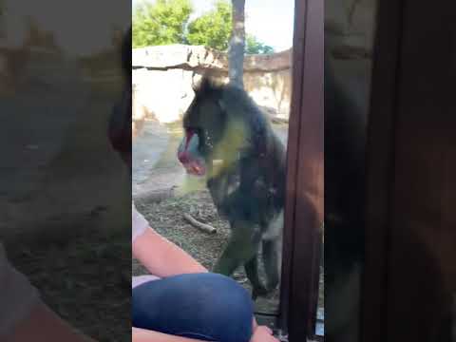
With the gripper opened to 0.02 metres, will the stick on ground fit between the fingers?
nope

